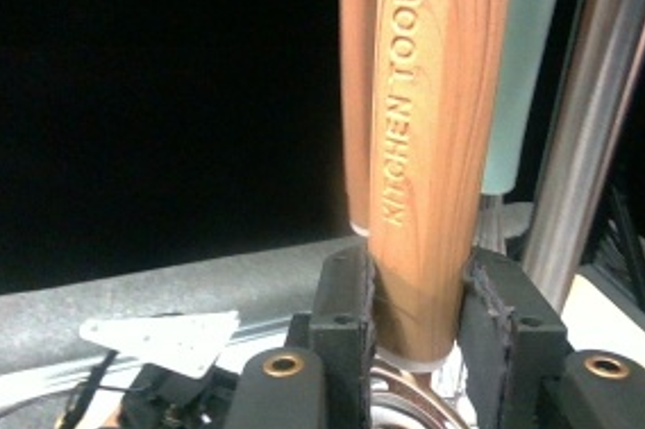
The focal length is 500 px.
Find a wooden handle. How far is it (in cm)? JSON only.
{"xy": [439, 30], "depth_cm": 7.6}
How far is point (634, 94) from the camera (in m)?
0.130
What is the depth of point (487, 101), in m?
0.083
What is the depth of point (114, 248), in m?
1.232
